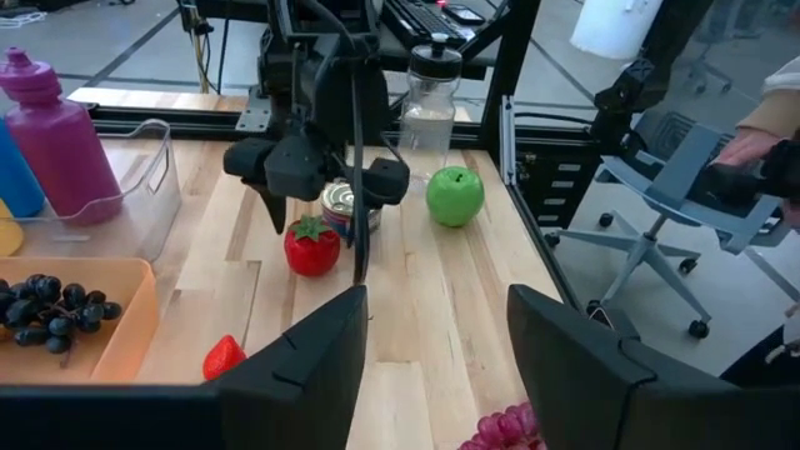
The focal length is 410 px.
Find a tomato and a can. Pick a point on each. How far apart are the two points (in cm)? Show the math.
Tomato: pixel (313, 241), depth ≈ 44.3 cm
Can: pixel (338, 194), depth ≈ 53.7 cm
Difference in the image plane ≈ 6.1 cm
Depth difference = 53.7 − 44.3 = 9.4 cm
Distance = √(difference in the image plane² + depth difference²) = √(6.1² + 9.4²) = 11.2 cm
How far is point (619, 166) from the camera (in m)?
1.441
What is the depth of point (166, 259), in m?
0.475
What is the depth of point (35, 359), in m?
0.366
